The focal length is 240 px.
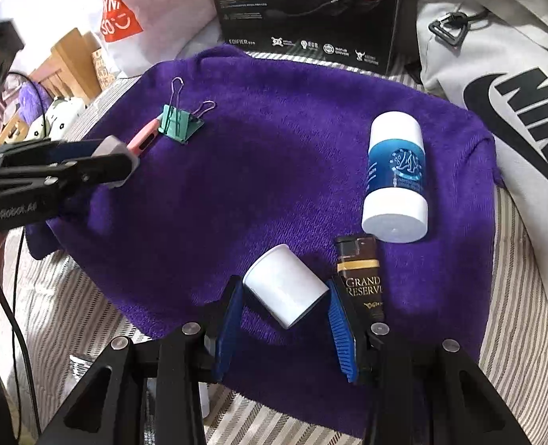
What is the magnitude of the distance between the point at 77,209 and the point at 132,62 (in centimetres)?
23.3

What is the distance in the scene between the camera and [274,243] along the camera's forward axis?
0.142m

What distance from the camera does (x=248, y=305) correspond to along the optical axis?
0.129m

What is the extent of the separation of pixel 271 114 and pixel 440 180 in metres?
0.140

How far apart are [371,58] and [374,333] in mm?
252

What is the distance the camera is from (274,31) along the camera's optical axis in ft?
0.710

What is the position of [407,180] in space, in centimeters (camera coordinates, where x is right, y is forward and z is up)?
(6.6, 10.7, 2.1)

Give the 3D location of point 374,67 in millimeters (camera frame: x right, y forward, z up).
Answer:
(105, 205, 165)

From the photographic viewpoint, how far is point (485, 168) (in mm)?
108

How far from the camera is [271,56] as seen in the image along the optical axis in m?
0.247

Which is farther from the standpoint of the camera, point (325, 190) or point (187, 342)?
point (325, 190)

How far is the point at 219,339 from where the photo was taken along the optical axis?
2.89 inches

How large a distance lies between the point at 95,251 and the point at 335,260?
0.171m

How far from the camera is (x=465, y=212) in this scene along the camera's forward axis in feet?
0.368

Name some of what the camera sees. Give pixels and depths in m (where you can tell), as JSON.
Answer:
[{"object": "blue-and-white bottle", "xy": [397, 176], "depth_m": 0.109}, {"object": "small white cup", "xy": [284, 287], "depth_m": 0.103}, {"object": "dark lighter", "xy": [361, 283], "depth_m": 0.114}, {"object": "striped bedding", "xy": [525, 347]}]

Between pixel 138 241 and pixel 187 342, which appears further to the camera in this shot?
pixel 138 241

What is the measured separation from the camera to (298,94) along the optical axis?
0.183 meters

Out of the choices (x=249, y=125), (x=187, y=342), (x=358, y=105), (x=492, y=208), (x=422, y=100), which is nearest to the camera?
(x=187, y=342)
